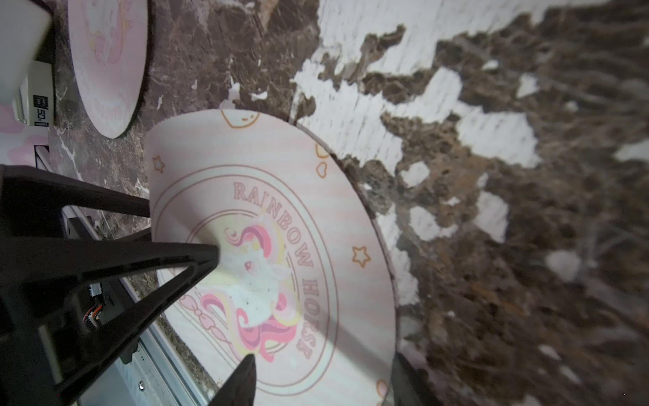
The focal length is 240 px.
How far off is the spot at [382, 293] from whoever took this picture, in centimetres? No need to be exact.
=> 10 cm
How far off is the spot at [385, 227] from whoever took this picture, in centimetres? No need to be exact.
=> 9 cm
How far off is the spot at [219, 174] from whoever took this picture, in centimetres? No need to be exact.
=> 13 cm
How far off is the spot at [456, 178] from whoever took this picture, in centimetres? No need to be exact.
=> 8 cm
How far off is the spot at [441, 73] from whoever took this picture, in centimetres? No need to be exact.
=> 8 cm
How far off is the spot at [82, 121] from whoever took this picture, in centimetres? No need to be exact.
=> 27 cm
